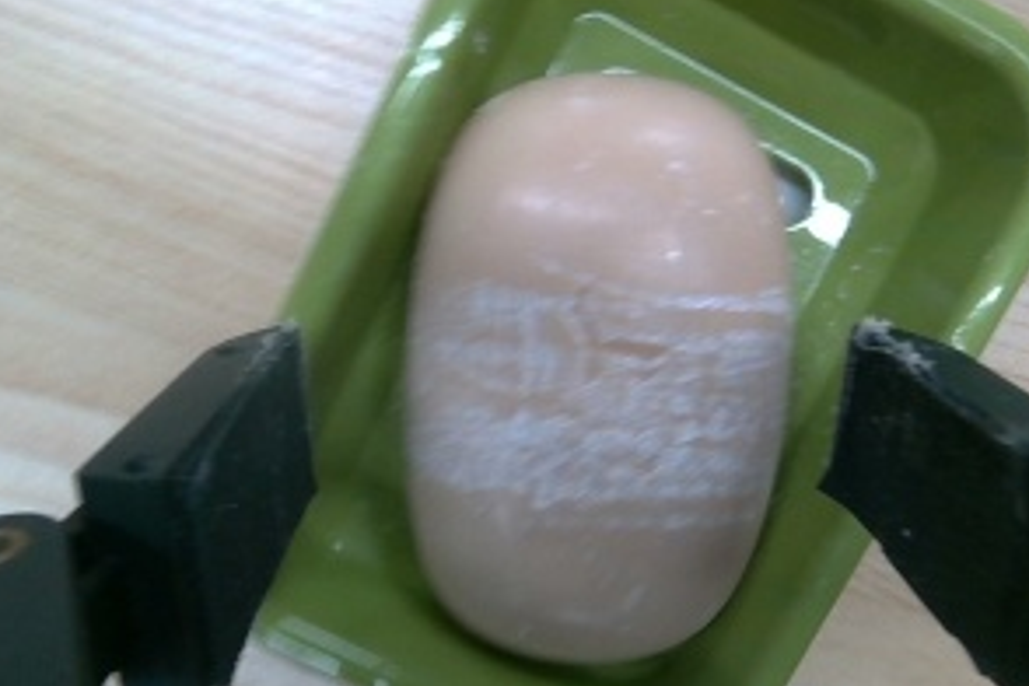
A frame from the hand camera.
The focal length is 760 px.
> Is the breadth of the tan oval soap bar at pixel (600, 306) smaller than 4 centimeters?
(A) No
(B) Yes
A
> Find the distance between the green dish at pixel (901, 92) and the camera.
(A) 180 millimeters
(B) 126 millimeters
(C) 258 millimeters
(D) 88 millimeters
B
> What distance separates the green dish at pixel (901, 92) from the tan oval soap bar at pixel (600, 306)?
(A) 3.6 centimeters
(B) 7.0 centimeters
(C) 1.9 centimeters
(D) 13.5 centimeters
B
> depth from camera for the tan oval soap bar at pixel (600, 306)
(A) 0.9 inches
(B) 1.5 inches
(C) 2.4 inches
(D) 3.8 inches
D
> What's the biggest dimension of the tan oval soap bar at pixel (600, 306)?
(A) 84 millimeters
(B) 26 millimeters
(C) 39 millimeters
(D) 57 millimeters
A
